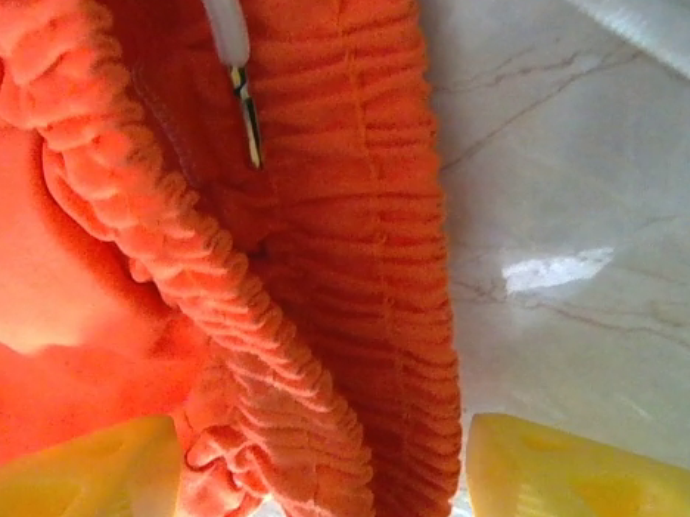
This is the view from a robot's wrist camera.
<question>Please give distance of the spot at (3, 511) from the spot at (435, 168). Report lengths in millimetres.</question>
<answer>67 mm</answer>
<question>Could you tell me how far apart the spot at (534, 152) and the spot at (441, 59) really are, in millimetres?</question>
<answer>17 mm</answer>
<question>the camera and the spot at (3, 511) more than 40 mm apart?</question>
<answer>yes</answer>
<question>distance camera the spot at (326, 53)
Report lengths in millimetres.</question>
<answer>68 mm</answer>
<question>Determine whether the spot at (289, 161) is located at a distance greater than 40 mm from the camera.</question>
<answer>yes</answer>
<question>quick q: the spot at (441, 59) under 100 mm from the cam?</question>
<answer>yes</answer>
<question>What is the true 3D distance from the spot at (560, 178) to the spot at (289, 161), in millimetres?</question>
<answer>35 mm</answer>
